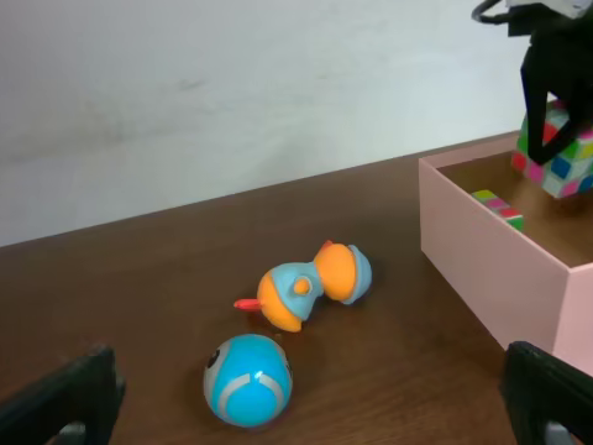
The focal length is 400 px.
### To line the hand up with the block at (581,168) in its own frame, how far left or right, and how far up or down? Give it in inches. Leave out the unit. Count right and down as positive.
(8.2, 1.0)

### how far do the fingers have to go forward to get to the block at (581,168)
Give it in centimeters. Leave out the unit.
22.7

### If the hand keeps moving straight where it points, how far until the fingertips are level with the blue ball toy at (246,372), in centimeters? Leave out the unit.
11.2

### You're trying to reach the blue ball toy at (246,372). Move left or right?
left

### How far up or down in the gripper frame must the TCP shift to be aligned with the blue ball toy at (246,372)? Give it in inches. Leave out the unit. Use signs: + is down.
4.8

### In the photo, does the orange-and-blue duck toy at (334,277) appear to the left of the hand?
No

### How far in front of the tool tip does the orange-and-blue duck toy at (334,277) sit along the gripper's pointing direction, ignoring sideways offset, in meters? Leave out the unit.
0.220

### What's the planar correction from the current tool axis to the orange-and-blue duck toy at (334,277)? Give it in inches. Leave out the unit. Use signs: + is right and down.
(0.7, 4.8)

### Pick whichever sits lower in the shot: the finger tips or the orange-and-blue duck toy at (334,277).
The finger tips

